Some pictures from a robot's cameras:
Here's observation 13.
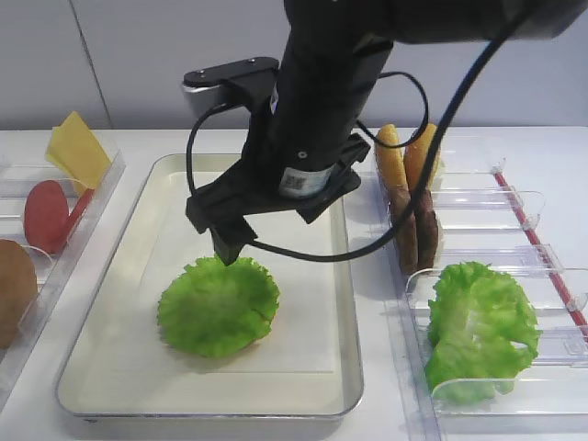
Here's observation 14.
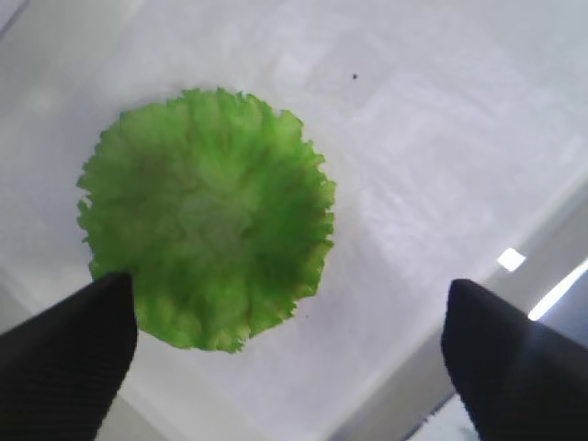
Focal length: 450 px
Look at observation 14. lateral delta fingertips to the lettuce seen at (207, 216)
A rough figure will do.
Something like 4 centimeters left.
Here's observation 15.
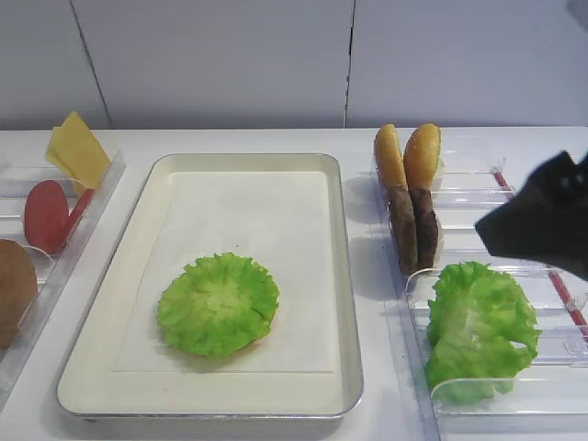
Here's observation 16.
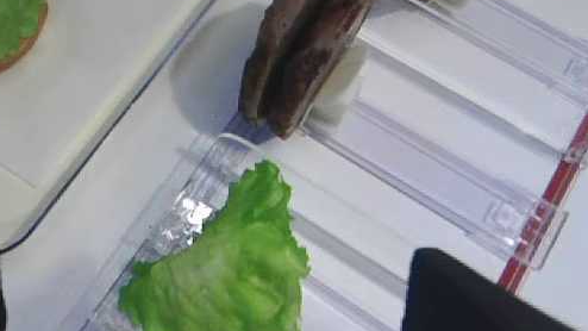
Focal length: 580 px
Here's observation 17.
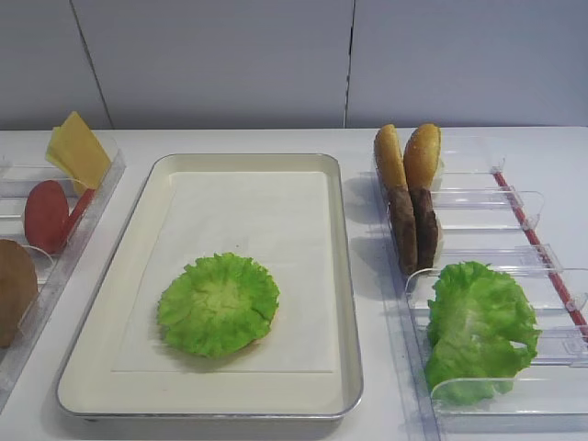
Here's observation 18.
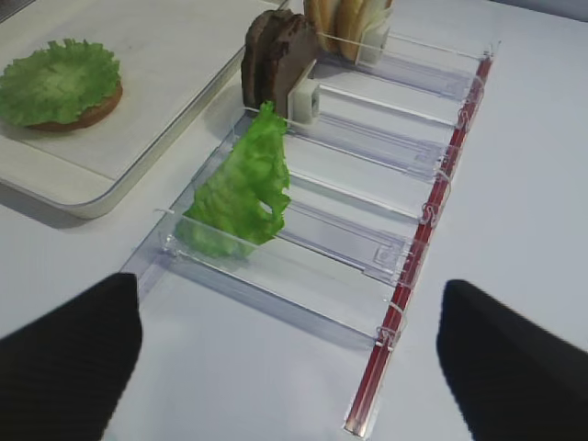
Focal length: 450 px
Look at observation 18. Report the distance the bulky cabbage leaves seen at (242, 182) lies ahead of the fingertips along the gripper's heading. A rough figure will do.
17 centimeters or so.
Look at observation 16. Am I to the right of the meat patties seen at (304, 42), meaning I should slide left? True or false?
false
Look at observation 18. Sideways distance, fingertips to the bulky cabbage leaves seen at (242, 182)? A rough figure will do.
3 centimeters left, roughly.
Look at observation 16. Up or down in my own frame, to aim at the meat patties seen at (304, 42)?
Needs to go up.
